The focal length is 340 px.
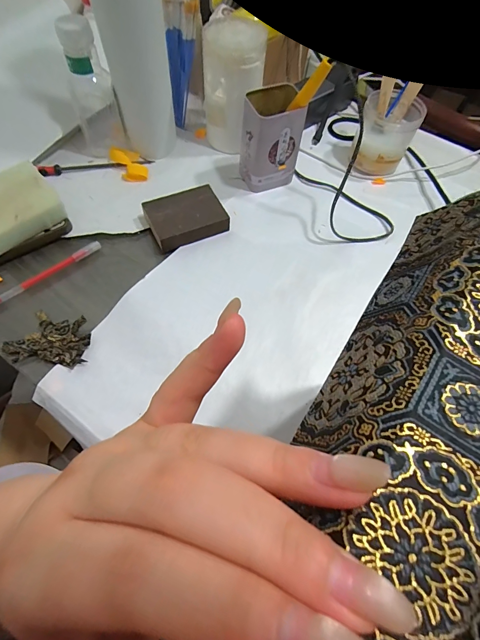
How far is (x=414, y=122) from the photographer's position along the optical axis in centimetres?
48.0

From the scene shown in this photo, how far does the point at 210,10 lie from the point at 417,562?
69.5cm

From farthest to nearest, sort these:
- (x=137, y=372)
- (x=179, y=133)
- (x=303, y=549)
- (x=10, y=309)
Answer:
(x=179, y=133)
(x=10, y=309)
(x=137, y=372)
(x=303, y=549)

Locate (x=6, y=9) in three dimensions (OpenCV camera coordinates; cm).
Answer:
(-38.3, -51.0, 56.0)

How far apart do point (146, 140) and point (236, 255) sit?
0.776 feet

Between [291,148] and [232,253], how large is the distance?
16.7 centimetres

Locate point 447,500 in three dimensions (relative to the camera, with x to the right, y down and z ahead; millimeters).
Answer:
(57, 49, 93)

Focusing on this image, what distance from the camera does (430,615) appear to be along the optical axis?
81 millimetres

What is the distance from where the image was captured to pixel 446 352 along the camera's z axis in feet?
0.37

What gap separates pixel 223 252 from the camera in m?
0.46

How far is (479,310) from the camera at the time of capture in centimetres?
12.2

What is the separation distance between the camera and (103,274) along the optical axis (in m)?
0.44

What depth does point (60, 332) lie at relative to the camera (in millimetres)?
386

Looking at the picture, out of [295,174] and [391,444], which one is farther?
[295,174]

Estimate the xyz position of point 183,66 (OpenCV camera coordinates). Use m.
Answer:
(-0.083, -0.371, 0.501)

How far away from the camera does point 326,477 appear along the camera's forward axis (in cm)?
8.9

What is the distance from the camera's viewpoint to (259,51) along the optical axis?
448 millimetres

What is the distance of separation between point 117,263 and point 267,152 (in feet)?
0.82

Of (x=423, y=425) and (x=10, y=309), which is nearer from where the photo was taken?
(x=423, y=425)

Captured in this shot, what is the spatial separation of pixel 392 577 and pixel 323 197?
495 mm

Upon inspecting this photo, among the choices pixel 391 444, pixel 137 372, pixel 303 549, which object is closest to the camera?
pixel 303 549

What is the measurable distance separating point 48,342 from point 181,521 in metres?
0.36

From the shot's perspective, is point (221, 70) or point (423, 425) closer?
point (423, 425)
